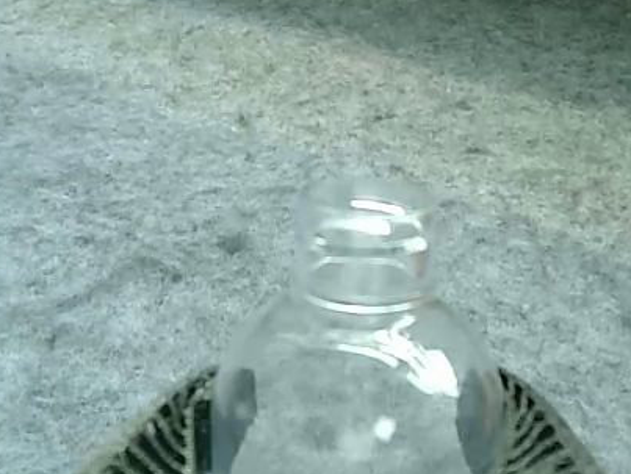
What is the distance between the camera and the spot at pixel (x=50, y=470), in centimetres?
I'd say 20 centimetres.
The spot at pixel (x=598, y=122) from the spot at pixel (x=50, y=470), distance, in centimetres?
Straight line: 23 centimetres.
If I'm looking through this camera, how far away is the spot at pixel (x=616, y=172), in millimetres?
Approximately 265 millimetres.
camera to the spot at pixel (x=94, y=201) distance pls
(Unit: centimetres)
That's 26 centimetres.
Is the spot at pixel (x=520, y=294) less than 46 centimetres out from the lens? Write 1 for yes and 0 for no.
1
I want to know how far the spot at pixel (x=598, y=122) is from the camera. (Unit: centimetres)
Looks like 28 centimetres.
